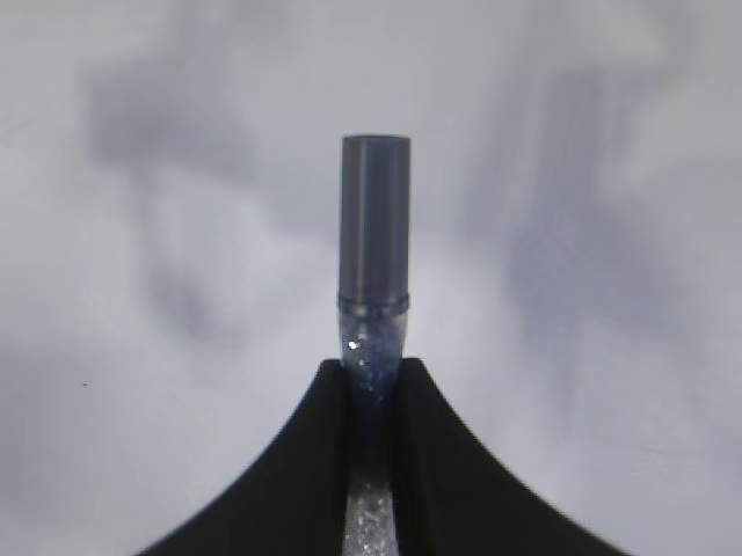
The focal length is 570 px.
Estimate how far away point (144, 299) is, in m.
0.173
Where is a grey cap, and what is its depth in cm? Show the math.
Position in the image: (375, 207)
Edges: (372, 312), (376, 136)
Apparent size = sqrt((376 - 372)^2 + (312 - 136)^2) = 176 px
Real size: about 3.1 cm
Depth = focal length * real size / apparent size = 570 * 3.1 / 176 = 10.0 cm
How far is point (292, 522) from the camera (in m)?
0.066
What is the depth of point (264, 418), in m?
0.184
